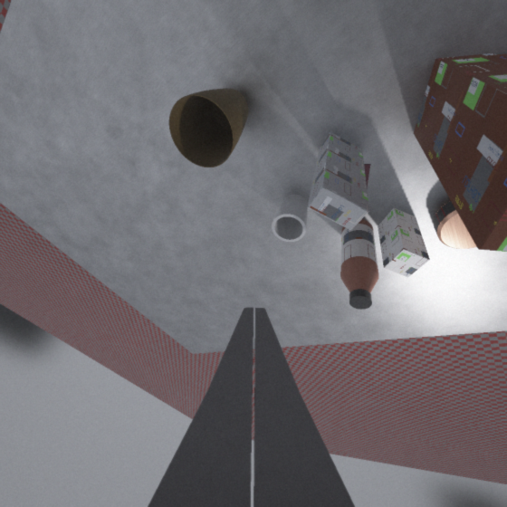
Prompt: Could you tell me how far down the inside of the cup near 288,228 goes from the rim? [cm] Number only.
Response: 6.5

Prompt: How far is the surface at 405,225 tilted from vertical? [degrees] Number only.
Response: 0

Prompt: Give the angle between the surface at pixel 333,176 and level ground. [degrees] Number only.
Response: 90

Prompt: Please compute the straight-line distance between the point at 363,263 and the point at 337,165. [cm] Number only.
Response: 15.4

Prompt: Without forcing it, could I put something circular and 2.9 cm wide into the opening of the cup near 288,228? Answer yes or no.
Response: yes

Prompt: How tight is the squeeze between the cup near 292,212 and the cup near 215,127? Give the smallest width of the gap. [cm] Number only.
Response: 12.4

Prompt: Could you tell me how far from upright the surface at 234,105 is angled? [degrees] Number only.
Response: 7

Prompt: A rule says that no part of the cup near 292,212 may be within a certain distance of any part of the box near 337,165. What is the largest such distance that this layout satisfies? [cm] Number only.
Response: 7.9

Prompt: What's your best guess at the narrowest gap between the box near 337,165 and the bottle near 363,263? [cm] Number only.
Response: 10.2

